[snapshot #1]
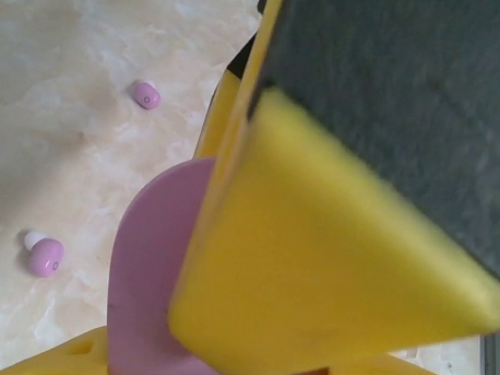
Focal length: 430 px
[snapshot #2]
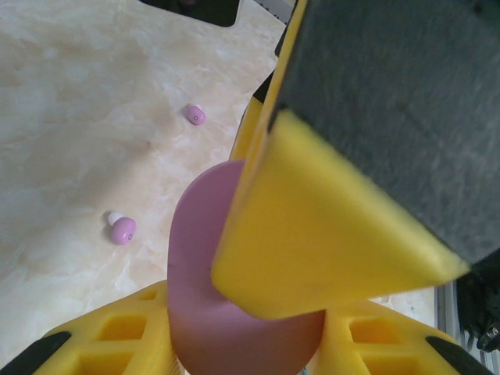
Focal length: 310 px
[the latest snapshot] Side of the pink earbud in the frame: left.
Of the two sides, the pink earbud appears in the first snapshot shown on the left.
